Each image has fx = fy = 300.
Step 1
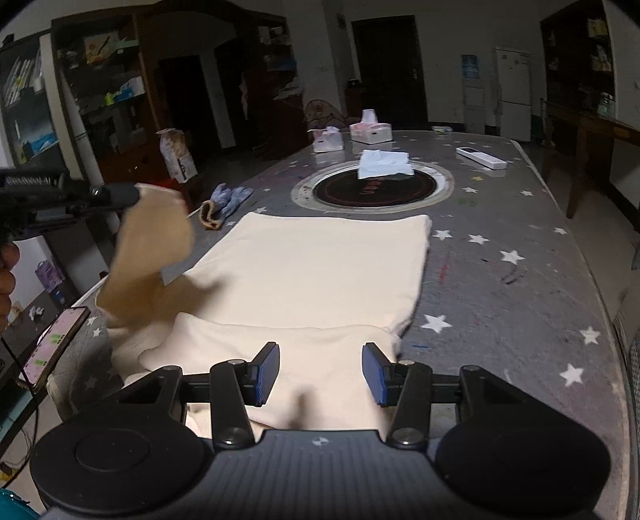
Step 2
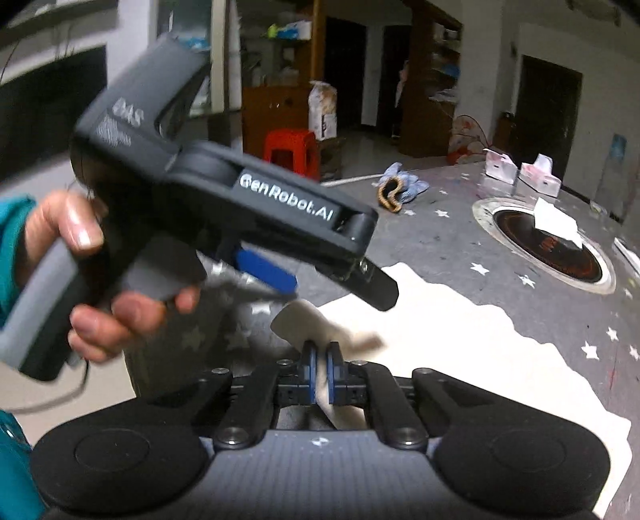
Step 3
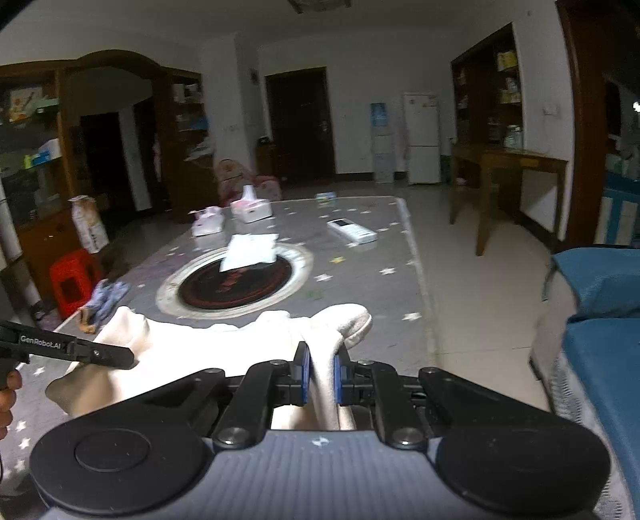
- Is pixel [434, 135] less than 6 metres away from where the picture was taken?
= Yes.
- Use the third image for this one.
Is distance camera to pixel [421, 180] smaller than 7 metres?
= Yes.
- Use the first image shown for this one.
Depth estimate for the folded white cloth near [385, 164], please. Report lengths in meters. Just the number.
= 0.620
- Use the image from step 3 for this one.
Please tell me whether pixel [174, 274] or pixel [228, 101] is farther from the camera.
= pixel [228, 101]
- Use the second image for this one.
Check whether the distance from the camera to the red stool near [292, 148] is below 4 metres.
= Yes.
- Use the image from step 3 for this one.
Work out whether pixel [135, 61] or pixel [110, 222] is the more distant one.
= pixel [110, 222]
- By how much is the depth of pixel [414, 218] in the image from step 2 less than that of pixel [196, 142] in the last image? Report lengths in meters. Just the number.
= 3.244
